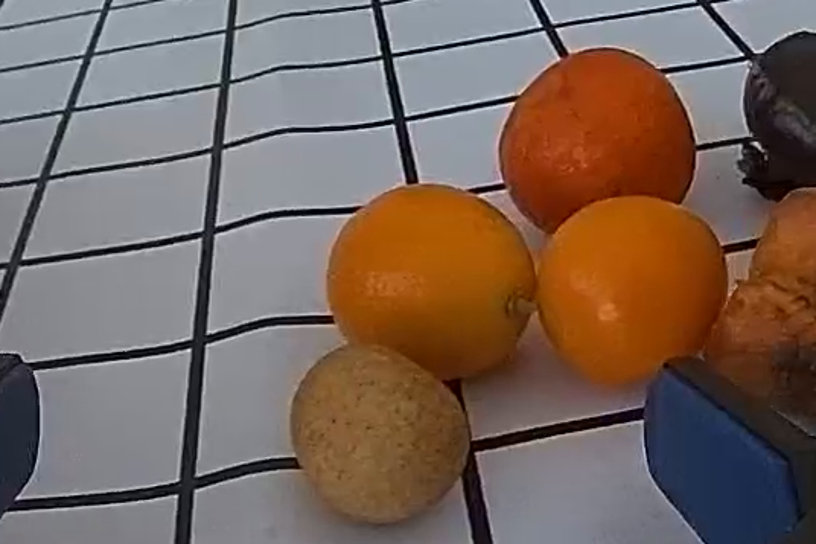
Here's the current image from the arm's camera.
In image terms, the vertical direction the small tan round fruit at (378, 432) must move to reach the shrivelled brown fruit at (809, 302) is up.
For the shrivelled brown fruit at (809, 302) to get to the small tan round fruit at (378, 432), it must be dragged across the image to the left.
